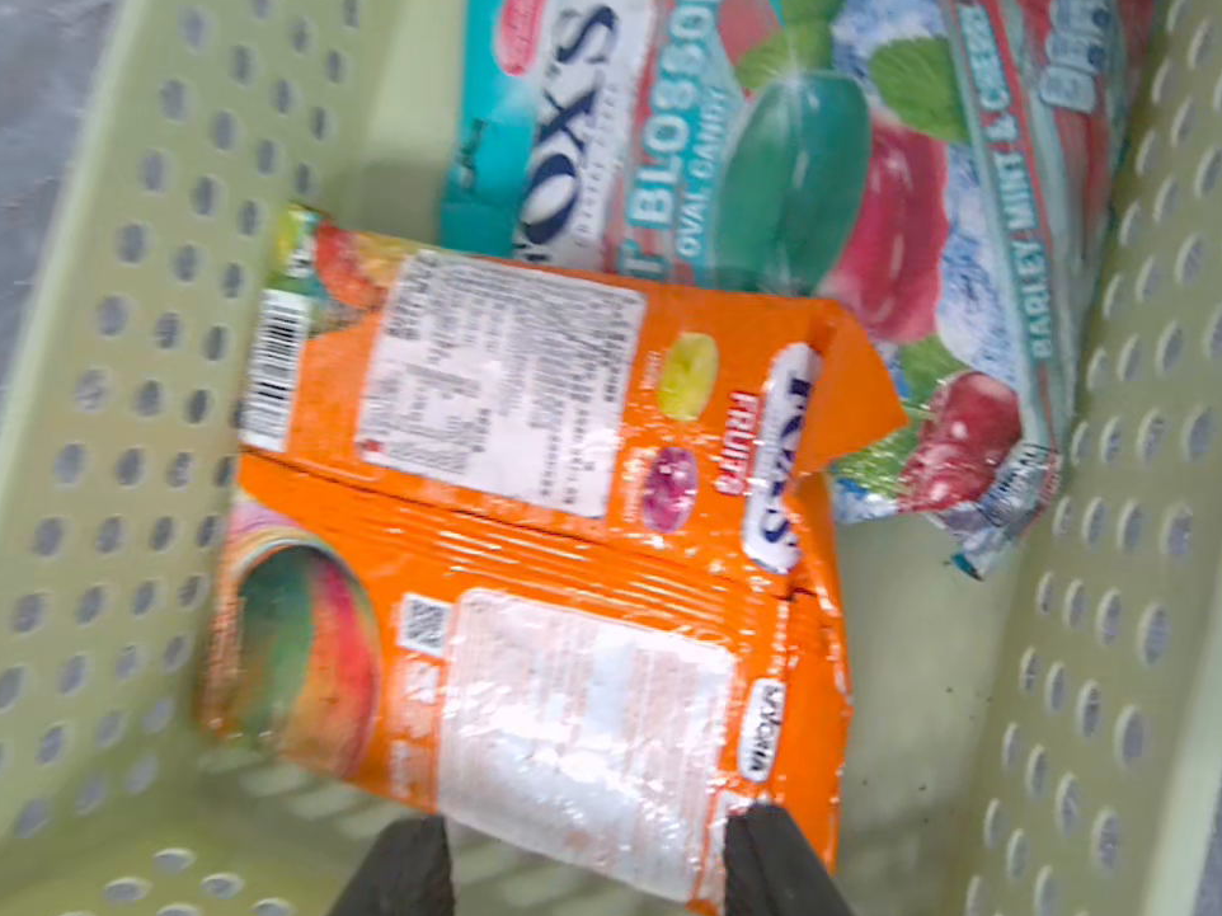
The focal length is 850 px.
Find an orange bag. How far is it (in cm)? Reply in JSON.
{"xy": [530, 647], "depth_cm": 19.2}
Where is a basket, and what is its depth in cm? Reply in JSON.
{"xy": [15, 450], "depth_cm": 16.9}
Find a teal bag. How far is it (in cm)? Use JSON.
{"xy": [809, 107], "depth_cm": 19.3}
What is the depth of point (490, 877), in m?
0.207
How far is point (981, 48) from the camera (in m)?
0.187
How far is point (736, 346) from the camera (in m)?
0.185
